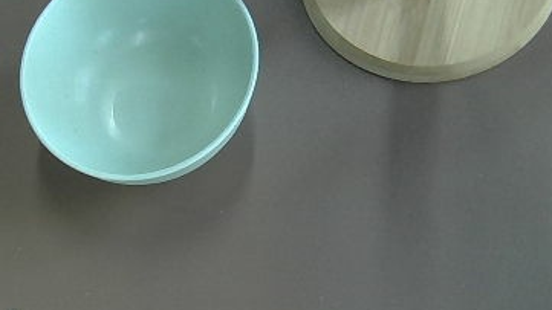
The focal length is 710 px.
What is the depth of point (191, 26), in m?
0.42
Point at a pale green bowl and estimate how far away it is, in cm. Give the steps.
Location: (142, 55)
Edge pixels: (22, 69), (257, 69)
Span in the image = 257 - 22 = 235 px
Physical span ≈ 13.3 cm
Depth = focal length · physical span / span in the image = 710 · 13.3 / 235 = 40.2 cm
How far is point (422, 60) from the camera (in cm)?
40.8
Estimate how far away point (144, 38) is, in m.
0.44
